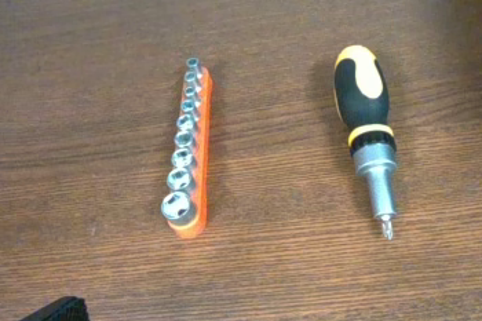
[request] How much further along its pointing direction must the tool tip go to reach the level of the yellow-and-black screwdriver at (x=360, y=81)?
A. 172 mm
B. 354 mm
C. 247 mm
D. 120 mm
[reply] A
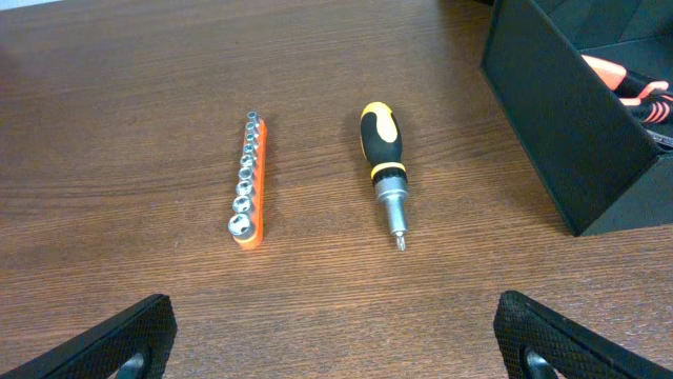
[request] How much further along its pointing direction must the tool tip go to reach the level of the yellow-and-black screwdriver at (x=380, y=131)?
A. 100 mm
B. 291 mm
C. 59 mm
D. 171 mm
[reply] D
